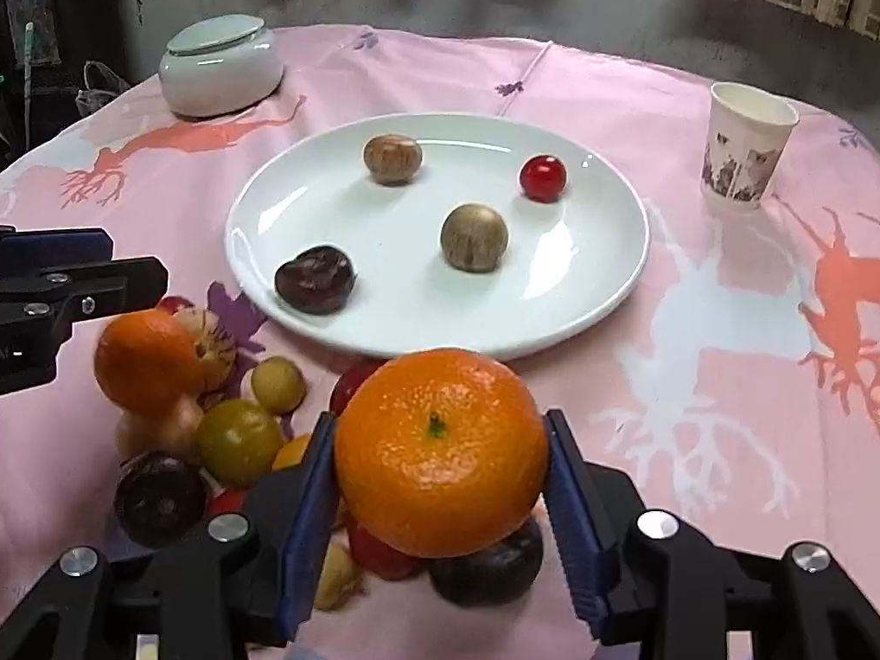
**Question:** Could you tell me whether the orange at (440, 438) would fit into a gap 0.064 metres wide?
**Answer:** Yes

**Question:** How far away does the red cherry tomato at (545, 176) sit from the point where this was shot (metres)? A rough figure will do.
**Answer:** Looks like 0.35 metres.

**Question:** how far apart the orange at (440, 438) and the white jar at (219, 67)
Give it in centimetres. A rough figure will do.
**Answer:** I get 49 centimetres.

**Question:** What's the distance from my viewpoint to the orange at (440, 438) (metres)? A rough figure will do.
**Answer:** Depth: 0.09 metres.

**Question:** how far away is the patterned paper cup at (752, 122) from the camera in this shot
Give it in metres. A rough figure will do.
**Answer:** It's about 0.31 metres away.

